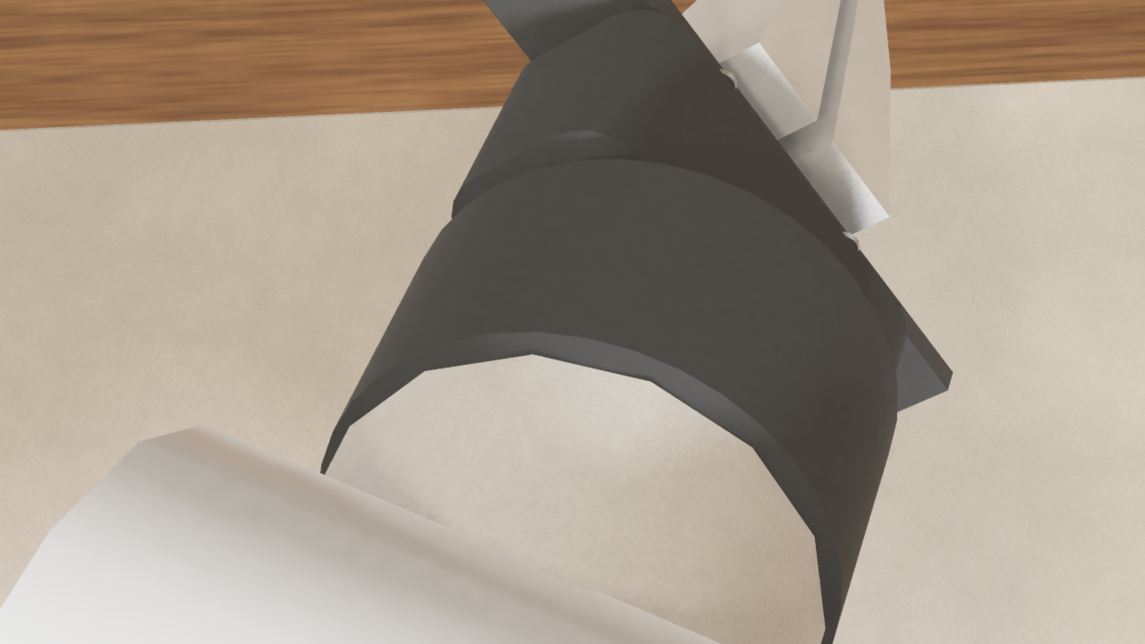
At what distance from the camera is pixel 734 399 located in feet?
1.374

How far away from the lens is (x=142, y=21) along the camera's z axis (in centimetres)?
180.5

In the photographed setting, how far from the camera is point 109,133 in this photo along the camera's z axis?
71.9cm

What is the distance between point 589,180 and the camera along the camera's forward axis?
449 mm

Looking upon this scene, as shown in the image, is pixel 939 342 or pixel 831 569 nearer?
pixel 831 569

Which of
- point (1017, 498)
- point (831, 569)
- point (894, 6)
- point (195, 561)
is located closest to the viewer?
point (195, 561)

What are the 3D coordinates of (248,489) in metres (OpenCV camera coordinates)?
(-0.038, 0.020, 0.375)

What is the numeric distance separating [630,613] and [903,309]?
150 millimetres

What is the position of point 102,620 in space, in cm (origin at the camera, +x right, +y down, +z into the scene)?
(-5.2, 3.3, 35.6)

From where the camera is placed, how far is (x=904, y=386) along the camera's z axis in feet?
1.711

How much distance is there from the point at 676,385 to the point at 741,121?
8.3 cm

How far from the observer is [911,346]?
517 millimetres

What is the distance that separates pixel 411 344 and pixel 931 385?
0.119 meters

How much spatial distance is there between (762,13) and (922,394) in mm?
67

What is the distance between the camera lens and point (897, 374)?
521 millimetres

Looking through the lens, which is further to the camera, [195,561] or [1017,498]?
[1017,498]

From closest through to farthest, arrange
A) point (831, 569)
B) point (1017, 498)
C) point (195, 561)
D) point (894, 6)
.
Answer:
1. point (195, 561)
2. point (831, 569)
3. point (1017, 498)
4. point (894, 6)

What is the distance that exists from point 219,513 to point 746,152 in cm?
14.3

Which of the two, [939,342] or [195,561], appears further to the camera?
[939,342]

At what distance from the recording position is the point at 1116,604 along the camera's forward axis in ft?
2.159

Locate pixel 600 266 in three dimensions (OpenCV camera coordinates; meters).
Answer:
(0.004, -0.008, 0.431)

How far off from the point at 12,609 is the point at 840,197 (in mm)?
193

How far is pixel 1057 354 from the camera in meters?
0.690
